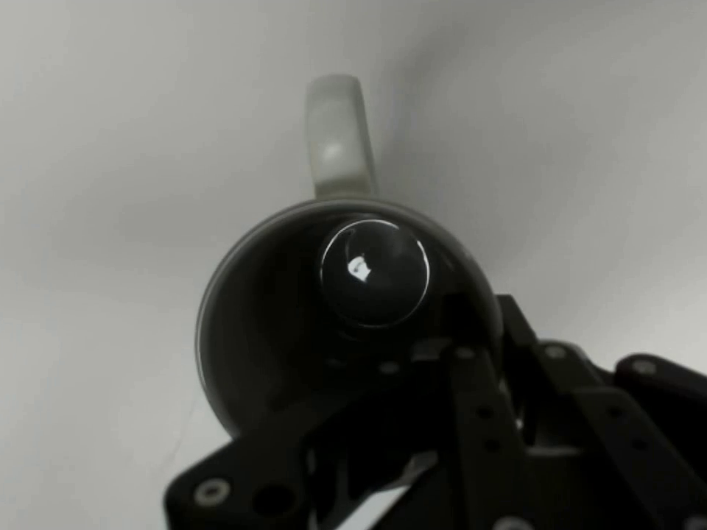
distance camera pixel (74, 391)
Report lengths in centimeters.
28.1 cm.
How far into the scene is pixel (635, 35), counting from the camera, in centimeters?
25.1 cm.
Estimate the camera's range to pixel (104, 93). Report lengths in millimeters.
270 mm.
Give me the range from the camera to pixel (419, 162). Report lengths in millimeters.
262 mm.
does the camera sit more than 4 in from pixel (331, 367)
Yes.
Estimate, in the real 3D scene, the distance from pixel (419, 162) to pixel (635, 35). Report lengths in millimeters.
119 mm.
